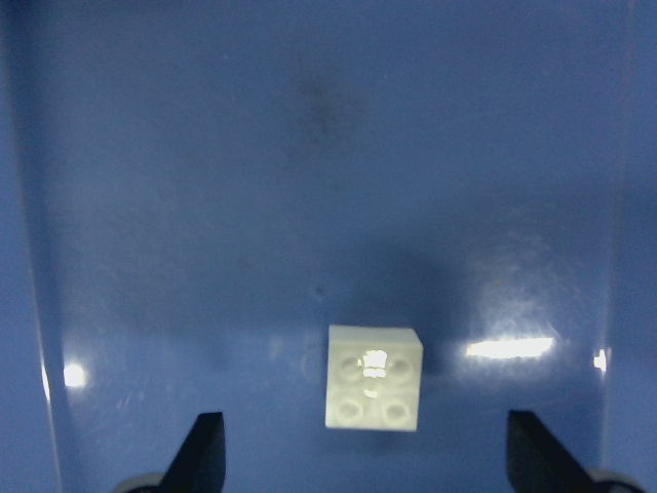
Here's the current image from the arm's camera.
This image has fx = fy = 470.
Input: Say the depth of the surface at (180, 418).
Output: 19.9 cm
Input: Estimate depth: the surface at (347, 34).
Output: 17.6 cm
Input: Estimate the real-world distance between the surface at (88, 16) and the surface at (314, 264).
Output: 12.5 cm
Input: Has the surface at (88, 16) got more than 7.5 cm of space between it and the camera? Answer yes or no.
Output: yes
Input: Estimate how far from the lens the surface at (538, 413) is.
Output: 19.8 cm
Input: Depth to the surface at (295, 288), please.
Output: 19.1 cm
